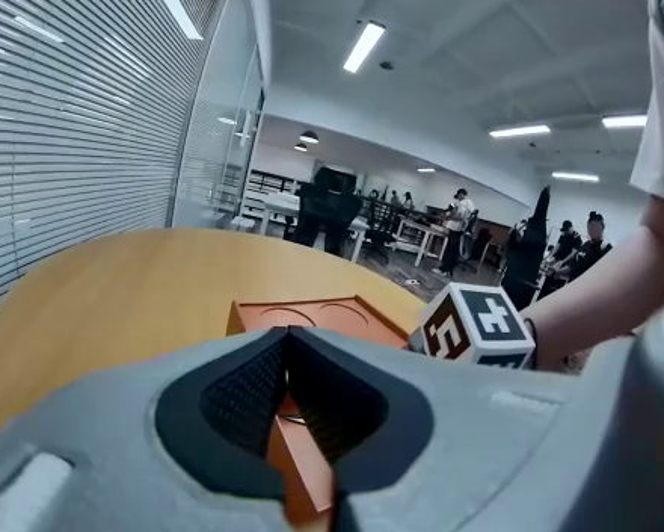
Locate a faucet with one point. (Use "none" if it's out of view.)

none

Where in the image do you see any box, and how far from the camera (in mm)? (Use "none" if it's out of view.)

(x=310, y=319), 347 mm

